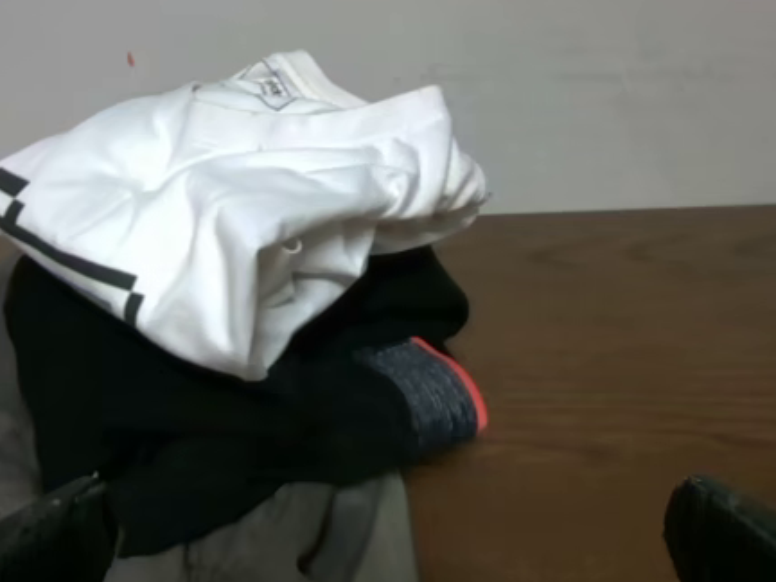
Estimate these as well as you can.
The white T-shirt at (x=229, y=191) measures 18.2 centimeters across.
From the lens, the white T-shirt at (x=229, y=191) is about 22.1 centimeters away.
